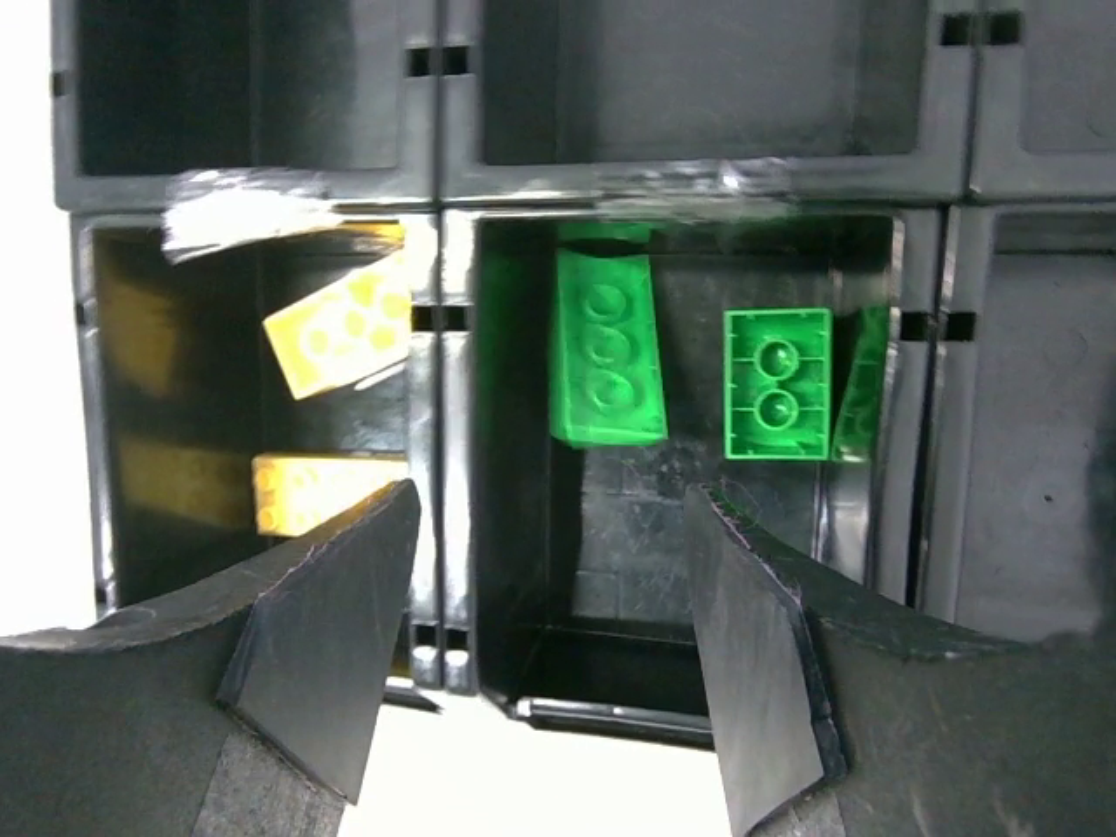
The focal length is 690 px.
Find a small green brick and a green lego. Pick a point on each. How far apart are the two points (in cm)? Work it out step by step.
Small green brick: pixel (858, 419), depth ≈ 18.4 cm
Green lego: pixel (776, 349), depth ≈ 21.6 cm
Offset in the image plane ≈ 2.5 cm
Depth offset = 21.6 − 18.4 = 3.2 cm
Straight-line distance = √(offset in the image plane² + depth offset²) = √(2.5² + 3.2²) = 4.1 cm
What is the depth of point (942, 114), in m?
0.143
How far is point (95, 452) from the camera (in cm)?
20.9
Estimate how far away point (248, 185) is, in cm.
17.9
